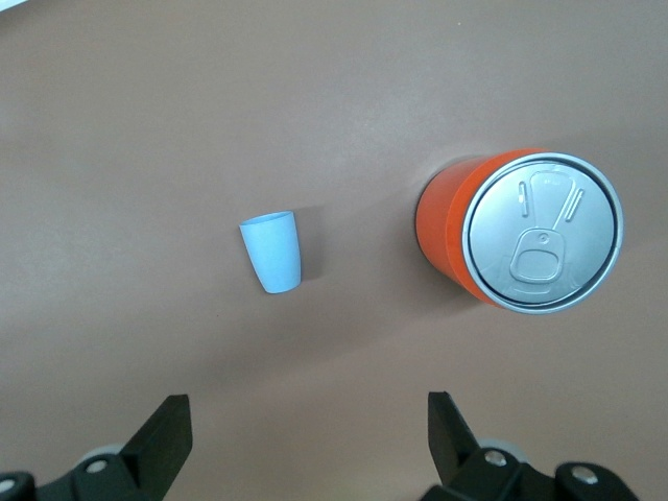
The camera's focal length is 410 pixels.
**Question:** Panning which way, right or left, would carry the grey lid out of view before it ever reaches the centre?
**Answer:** Left.

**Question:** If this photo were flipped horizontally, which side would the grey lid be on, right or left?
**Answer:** Left.

